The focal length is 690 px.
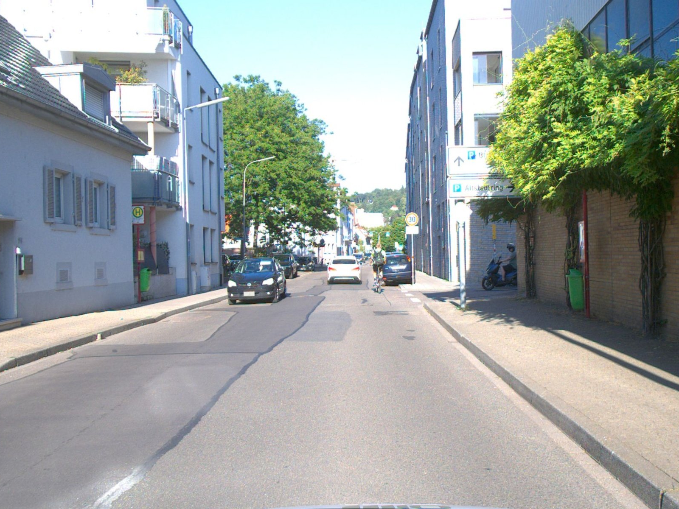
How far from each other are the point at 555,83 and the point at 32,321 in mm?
12049

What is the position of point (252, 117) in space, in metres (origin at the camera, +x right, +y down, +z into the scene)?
(-7.10, -10.66, 55.98)

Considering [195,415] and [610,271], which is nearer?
[195,415]

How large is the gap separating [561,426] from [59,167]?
14242 mm

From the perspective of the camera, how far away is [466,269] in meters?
30.2

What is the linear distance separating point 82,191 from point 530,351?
41.8 feet

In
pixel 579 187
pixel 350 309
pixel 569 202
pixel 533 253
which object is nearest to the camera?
pixel 579 187

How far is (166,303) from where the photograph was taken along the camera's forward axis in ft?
77.5

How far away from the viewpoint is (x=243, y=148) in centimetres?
5634

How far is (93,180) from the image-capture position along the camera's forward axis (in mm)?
18752

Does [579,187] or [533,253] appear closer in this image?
[579,187]

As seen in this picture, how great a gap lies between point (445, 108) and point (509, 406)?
27.6 m

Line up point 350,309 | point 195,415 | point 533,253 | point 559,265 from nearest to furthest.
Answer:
1. point 195,415
2. point 559,265
3. point 533,253
4. point 350,309

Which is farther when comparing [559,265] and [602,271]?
[559,265]

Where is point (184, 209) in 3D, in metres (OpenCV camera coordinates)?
(-6.11, -1.69, 27.19)

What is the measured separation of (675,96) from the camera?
6336mm

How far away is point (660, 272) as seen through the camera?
32.9ft

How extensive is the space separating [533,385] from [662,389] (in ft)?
4.38

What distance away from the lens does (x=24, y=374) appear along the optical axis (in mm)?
10594

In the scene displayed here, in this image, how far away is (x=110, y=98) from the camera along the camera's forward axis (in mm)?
20081

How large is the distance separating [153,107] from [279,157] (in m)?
30.7

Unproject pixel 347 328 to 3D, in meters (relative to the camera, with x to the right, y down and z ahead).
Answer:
(0.18, 1.53, 14.95)

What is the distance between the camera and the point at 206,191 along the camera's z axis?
32335 mm
